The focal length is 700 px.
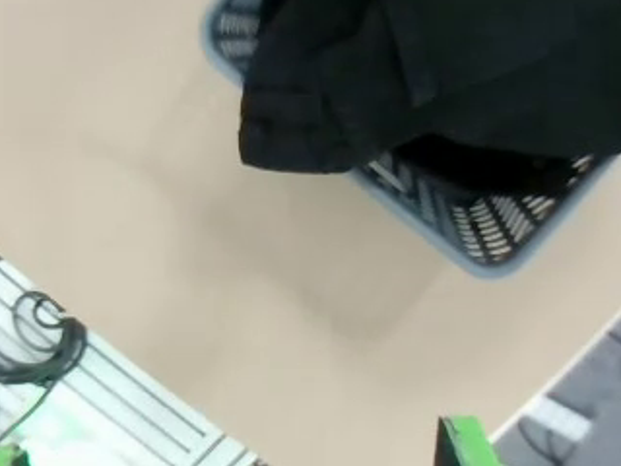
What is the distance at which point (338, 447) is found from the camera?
56.9cm

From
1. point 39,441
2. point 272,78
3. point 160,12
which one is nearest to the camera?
point 272,78

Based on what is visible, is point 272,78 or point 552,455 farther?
point 552,455

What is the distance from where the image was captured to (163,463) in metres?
0.755

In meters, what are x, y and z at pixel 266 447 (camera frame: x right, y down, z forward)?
(-0.036, 0.180, 0.574)

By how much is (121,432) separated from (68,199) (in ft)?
1.088

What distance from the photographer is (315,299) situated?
53.6 cm

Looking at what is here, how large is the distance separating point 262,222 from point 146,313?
0.123 meters

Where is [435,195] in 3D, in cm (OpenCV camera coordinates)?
(8.4, -2.6, 46.9)

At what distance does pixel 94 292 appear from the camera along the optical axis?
54.8 centimetres

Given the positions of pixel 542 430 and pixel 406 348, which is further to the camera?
pixel 542 430

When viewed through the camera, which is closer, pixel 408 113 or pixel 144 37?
pixel 408 113

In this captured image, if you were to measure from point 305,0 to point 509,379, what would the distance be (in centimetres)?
34.2

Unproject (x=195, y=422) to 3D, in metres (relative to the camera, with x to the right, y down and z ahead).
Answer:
(-0.124, 0.204, 0.737)

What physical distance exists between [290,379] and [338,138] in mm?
276

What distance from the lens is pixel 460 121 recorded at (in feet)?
1.054

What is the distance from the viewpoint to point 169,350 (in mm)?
557

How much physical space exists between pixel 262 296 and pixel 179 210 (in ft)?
0.299

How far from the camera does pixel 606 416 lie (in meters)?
1.531

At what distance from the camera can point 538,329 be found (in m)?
0.528

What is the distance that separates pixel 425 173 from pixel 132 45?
23.0 centimetres

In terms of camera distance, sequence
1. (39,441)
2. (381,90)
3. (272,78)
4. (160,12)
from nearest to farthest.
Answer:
(381,90) → (272,78) → (160,12) → (39,441)

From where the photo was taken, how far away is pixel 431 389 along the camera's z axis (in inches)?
21.62
